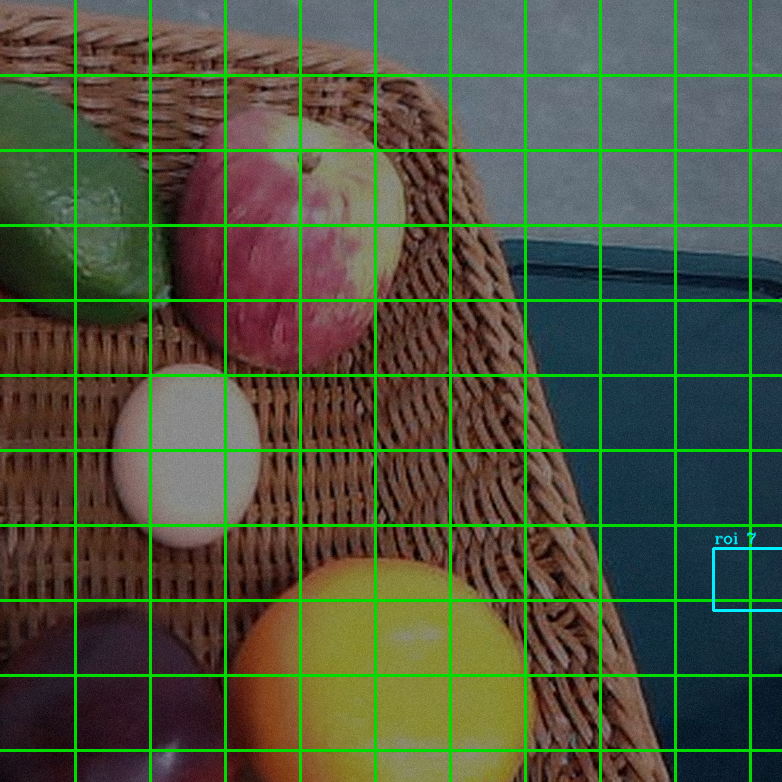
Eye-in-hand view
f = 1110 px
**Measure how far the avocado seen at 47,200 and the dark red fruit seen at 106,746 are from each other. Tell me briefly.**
Approximately 6.6 inches.

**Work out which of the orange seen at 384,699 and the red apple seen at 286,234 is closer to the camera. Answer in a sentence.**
The orange is nearer.

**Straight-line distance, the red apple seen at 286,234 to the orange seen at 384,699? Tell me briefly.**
Close to 5.5 inches.

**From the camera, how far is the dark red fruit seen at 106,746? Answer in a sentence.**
That's 9.6 inches.

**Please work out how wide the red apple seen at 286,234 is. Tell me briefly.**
Approximately 2.7 inches.

